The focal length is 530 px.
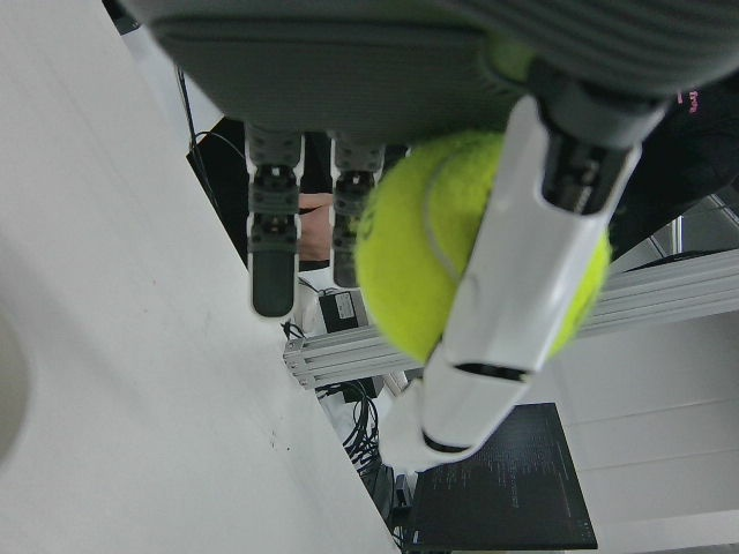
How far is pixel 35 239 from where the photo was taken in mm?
362

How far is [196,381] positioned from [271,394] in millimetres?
162

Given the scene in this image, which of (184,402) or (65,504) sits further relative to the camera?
(184,402)

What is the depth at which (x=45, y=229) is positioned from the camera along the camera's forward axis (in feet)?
1.221

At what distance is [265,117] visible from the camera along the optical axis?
0.096 m

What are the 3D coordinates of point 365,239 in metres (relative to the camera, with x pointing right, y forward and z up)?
(-0.001, 0.114, 0.008)

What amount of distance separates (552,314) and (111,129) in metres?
0.462

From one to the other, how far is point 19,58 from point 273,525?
51.0 centimetres

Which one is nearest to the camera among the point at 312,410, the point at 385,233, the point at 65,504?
the point at 385,233

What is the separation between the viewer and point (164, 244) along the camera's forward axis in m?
0.500

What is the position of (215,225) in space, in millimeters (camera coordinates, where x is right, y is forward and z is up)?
(-174, 596, 55)

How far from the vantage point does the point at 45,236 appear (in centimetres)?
37.1

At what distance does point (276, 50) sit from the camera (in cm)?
7.9

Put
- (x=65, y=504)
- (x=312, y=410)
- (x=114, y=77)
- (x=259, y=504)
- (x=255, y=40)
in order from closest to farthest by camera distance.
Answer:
(x=255, y=40) → (x=65, y=504) → (x=114, y=77) → (x=259, y=504) → (x=312, y=410)

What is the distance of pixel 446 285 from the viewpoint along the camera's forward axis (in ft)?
0.341

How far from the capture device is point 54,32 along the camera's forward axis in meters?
0.410

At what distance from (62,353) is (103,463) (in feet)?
0.279

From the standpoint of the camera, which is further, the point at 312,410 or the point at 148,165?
the point at 312,410

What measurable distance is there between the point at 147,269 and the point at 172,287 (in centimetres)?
3.7

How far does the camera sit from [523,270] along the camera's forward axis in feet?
0.274

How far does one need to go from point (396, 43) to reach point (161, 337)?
1.472 ft

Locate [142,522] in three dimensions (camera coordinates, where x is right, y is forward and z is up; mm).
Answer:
(-177, 412, -191)
